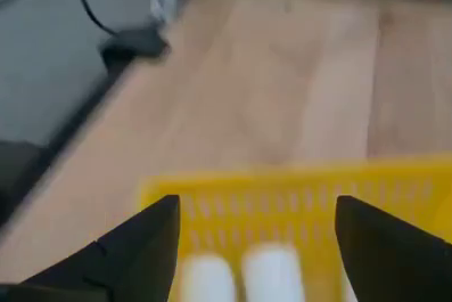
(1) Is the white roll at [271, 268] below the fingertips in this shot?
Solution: Yep.
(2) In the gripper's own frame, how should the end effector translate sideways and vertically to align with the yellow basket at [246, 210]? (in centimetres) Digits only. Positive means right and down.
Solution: (-0.2, 3.5)
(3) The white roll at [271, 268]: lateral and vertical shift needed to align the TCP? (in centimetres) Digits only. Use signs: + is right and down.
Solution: (0.9, 5.5)
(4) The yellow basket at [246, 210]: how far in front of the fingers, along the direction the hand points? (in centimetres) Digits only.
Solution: 6.2
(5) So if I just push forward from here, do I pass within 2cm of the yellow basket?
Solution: Nope.
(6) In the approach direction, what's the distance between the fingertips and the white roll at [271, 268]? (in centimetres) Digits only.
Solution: 4.3
